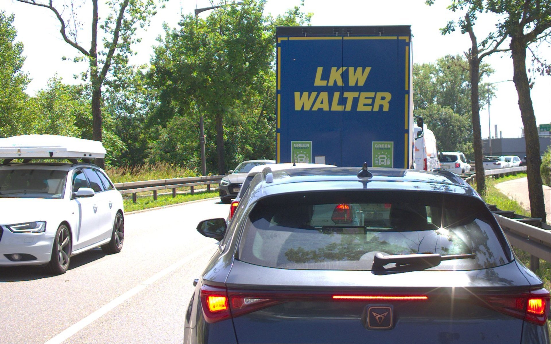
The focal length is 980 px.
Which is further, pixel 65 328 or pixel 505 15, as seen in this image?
pixel 505 15

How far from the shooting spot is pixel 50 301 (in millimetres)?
10345

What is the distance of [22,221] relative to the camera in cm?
1267

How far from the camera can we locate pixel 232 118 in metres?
42.7

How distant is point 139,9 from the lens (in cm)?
2806

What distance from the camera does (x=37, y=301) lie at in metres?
10.5

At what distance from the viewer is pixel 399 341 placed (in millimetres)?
3880

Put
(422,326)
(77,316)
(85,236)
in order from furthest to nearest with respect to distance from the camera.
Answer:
1. (85,236)
2. (77,316)
3. (422,326)

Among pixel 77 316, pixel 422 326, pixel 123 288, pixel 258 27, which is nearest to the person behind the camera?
pixel 422 326

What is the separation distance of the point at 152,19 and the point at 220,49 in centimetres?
888

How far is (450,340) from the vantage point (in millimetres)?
3940

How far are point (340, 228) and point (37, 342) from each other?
4.57 m

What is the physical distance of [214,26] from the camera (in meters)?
39.2

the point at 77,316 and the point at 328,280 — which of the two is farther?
the point at 77,316

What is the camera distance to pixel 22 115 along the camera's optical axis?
29.5 m

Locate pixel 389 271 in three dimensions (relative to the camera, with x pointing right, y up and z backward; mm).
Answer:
(466, -415, -3968)

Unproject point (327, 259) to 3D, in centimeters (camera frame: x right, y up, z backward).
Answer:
(23, -38, -413)

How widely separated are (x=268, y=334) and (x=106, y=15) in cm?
2556

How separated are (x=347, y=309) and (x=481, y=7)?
1213 cm

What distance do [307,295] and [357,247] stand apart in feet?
1.36

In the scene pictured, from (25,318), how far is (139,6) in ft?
66.7

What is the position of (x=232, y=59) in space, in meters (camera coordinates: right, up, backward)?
(-1.57, 4.19, -37.90)

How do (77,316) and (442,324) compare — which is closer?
(442,324)
